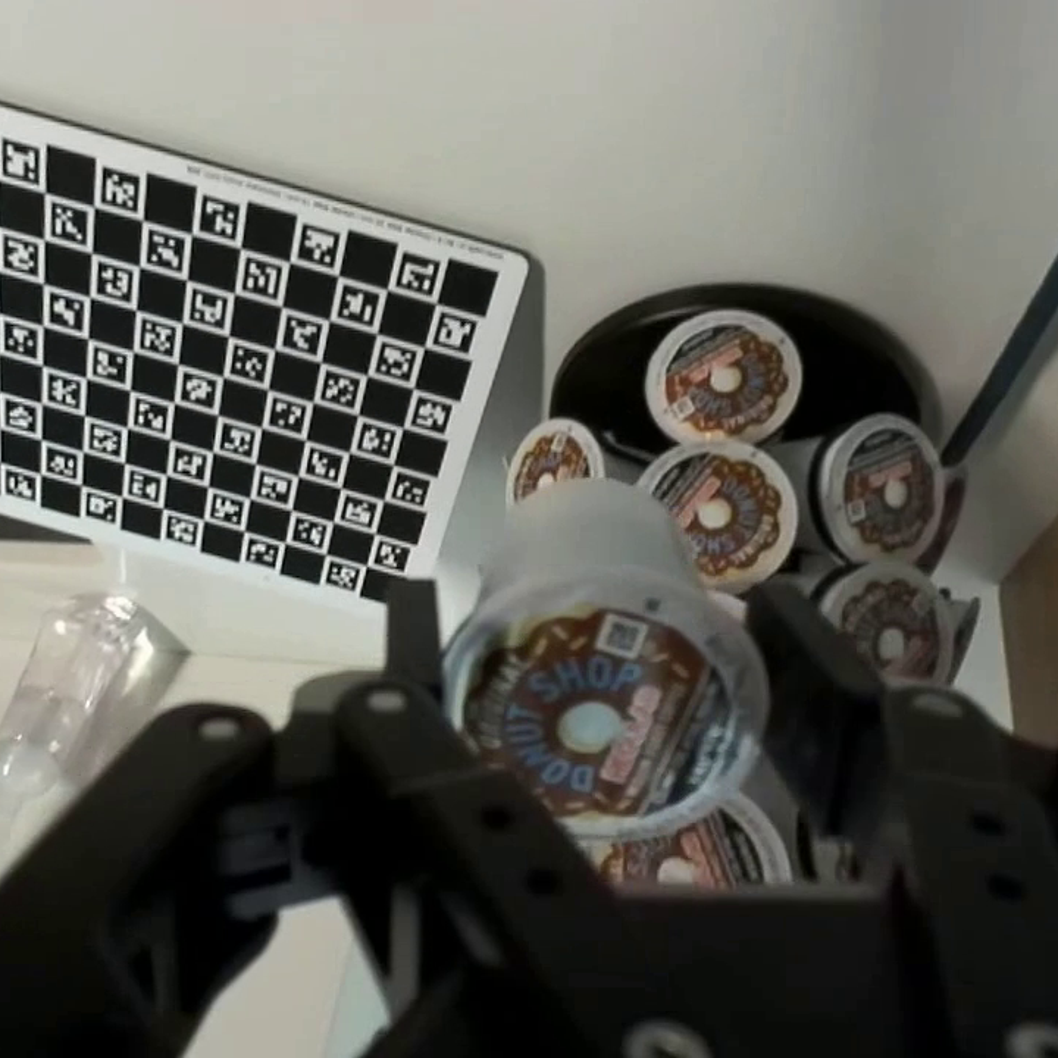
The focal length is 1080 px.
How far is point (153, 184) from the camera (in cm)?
41.2
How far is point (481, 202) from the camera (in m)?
0.392
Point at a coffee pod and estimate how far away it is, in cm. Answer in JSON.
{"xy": [722, 379], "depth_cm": 35.8}
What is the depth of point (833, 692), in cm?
13.4
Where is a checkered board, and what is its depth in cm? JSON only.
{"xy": [155, 354], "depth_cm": 45.8}
